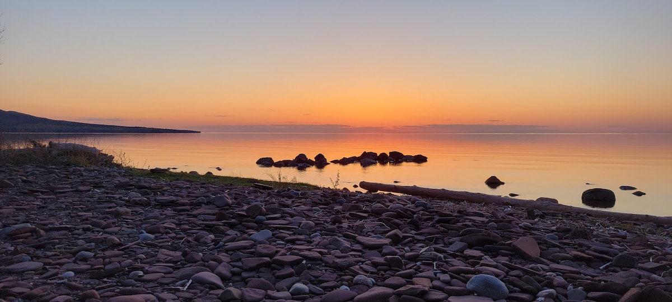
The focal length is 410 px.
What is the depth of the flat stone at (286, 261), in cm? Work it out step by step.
Edge pixels: (271, 260), (304, 260)
Real size ≈ 35.2 cm
Size in the image = 304 - 271 = 33 px
Depth = focal length · real size / size in the image = 410 · 35.2 / 33 = 437.3 cm
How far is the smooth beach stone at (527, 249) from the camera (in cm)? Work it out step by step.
Edge pixels: (512, 248), (539, 248)
Real size ≈ 32.6 cm
Size in the image = 539 - 512 = 27 px
Depth = focal length · real size / size in the image = 410 · 32.6 / 27 = 495.0 cm
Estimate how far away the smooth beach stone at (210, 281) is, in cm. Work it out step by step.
Edge pixels: (190, 278), (225, 287)
Real size ≈ 33.8 cm
Size in the image = √((225 - 190)² + (287 - 278)²) = 36 px
Depth = focal length · real size / size in the image = 410 · 33.8 / 36 = 384.9 cm
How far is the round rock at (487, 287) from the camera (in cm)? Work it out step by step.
Edge pixels: (467, 282), (509, 293)
Real size ≈ 39.0 cm
Size in the image = √((509 - 467)² + (293 - 282)²) = 43 px
Depth = focal length · real size / size in the image = 410 · 39.0 / 43 = 371.9 cm
